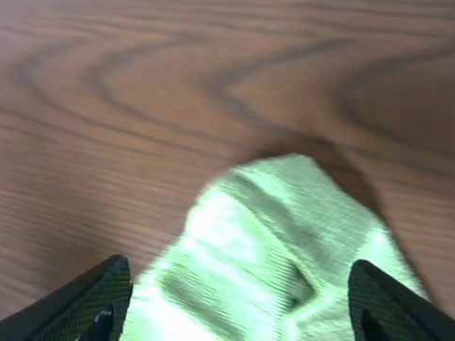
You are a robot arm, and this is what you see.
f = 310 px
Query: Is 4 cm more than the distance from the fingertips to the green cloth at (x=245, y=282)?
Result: No.
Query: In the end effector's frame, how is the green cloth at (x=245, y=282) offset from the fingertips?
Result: Right: 0.4 cm; down: 6.2 cm; forward: 6.2 cm.
